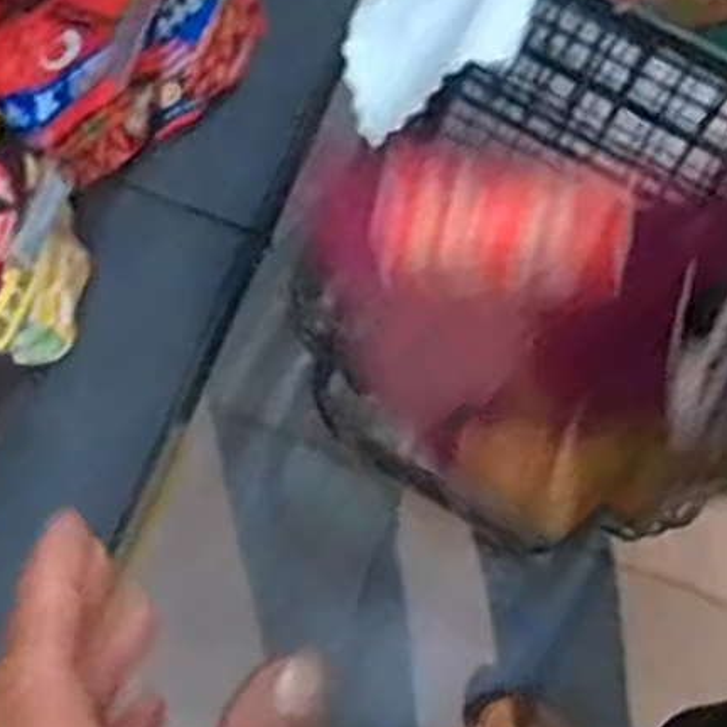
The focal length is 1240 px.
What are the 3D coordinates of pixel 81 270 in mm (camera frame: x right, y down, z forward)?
(-253, -84, 1096)

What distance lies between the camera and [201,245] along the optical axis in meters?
1.29

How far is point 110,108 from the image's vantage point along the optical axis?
3.496 ft

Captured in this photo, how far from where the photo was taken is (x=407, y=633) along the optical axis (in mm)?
1349

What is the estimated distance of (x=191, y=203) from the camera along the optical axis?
1277 mm

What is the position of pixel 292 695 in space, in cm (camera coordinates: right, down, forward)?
(-1.8, 8.2, 31.6)

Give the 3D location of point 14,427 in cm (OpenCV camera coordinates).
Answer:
(-32.7, 5.8, 115.2)

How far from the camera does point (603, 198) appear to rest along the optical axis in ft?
0.81

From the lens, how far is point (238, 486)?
1.32 m

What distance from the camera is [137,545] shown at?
126.3 centimetres

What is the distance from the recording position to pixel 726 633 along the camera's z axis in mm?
1330

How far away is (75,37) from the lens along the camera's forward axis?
37.99 inches

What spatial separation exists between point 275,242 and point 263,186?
0.213 feet
